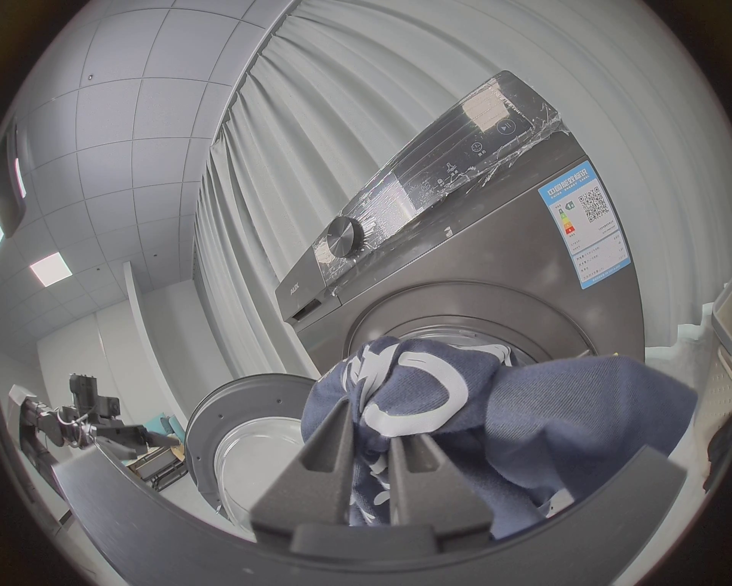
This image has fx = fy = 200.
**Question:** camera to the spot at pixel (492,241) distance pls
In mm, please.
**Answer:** Its depth is about 188 mm.

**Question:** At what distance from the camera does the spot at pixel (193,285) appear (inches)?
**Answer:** The spot at pixel (193,285) sits about 134.6 in away.

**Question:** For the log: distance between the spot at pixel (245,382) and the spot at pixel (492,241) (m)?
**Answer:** 0.481 m or so.

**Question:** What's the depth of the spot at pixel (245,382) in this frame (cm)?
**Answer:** Roughly 34.7 cm from the viewpoint.

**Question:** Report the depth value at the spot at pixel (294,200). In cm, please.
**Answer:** Depth: 99.8 cm.

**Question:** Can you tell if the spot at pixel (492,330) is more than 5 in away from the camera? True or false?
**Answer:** True

